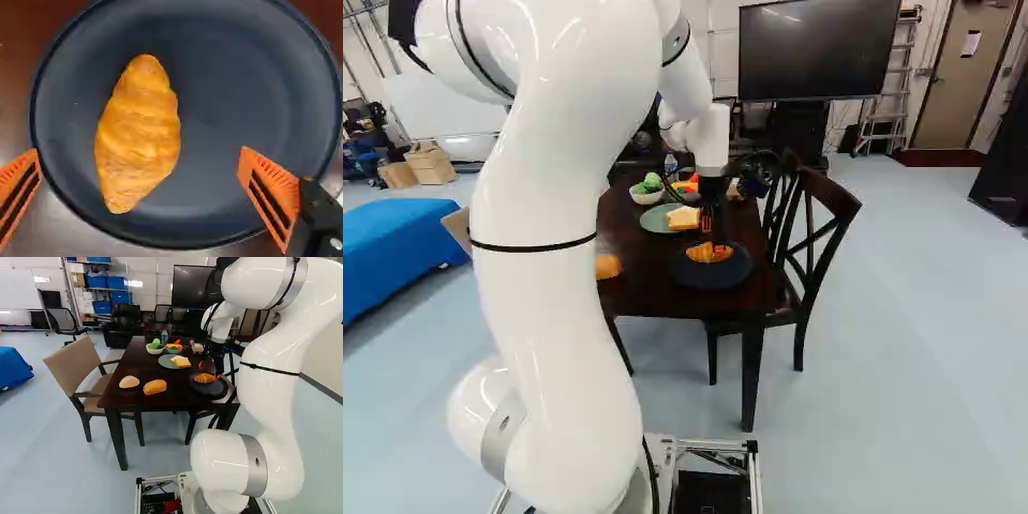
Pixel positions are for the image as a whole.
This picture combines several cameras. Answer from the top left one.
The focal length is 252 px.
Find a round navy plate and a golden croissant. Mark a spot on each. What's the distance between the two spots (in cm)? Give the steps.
Round navy plate: at (257, 75), depth ~ 19.4 cm
Golden croissant: at (140, 132), depth ~ 17.6 cm
Difference in the image plane ~ 9.9 cm
Depth difference = 19.4 - 17.6 = 1.8 cm
Distance = sqrt(difference in the image plane**2 + depth difference**2) = sqrt(9.9**2 + 1.8**2) = 10.1 cm
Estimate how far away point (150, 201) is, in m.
0.251
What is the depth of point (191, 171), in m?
0.235
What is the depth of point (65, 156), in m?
0.232
